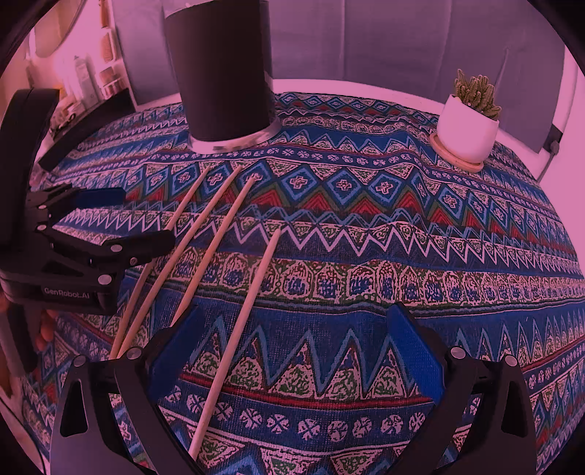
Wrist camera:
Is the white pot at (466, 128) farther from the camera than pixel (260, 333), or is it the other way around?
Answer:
The white pot at (466, 128).
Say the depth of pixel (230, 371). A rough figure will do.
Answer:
Approximately 4 in.
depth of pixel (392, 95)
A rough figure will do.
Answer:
Approximately 14 in.
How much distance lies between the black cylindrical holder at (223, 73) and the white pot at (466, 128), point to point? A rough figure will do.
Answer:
Approximately 10 in.
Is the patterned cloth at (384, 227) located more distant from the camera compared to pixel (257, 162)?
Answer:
No.
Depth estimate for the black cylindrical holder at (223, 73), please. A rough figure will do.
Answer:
Approximately 6 in.
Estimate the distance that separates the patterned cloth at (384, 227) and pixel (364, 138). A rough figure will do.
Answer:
Approximately 5 in.
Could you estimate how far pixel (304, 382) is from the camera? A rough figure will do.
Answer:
Approximately 4 in.
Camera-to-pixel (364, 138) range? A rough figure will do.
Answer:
Approximately 9 in.
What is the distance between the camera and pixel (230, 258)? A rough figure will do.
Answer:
Approximately 5 in.
